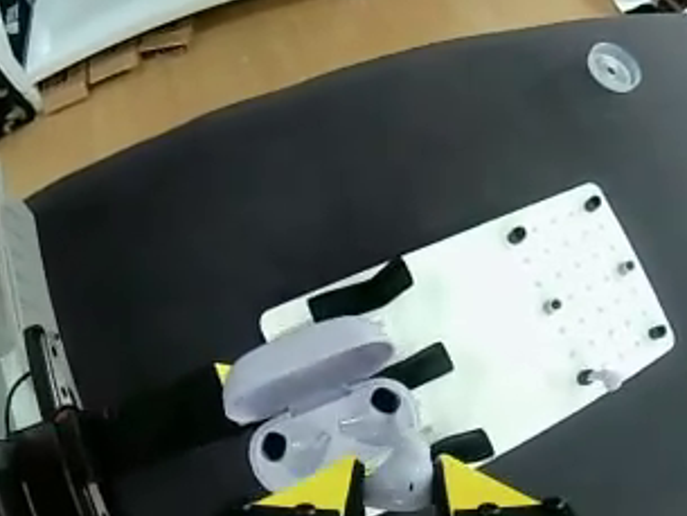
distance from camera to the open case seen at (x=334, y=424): 5.0 in
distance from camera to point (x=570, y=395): 12.2 in
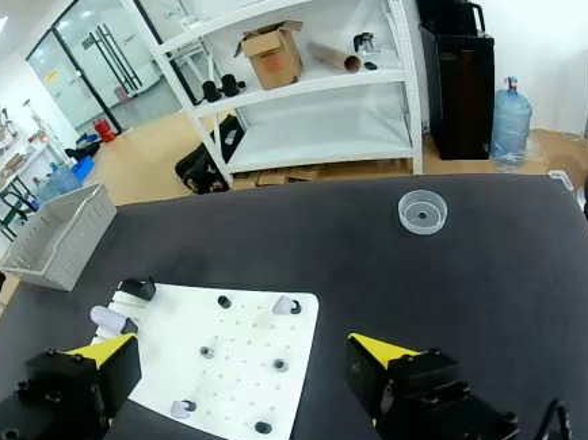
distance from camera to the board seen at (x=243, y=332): 10.8 in
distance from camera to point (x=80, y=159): 129.4 in
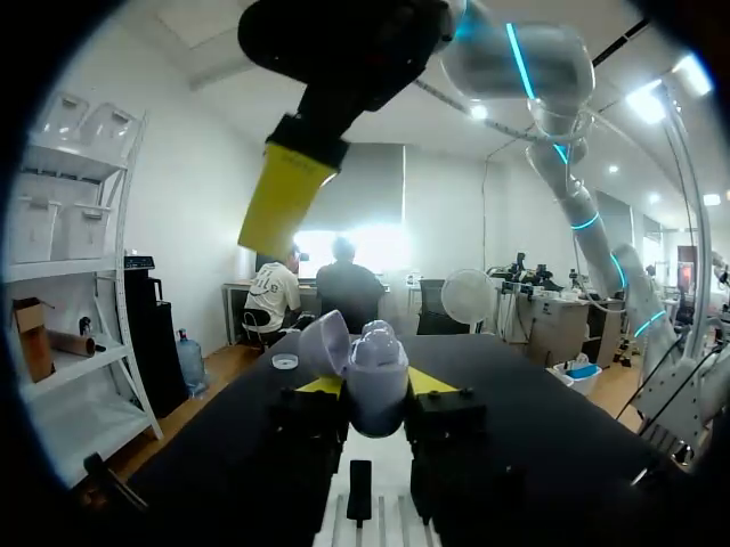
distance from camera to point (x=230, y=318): 86.9 in
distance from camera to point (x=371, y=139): 103.7 in
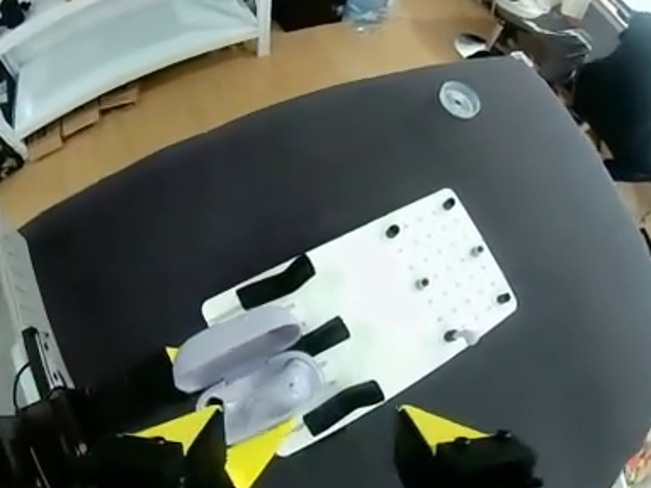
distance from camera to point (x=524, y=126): 18.7 in
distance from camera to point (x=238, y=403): 4.6 in
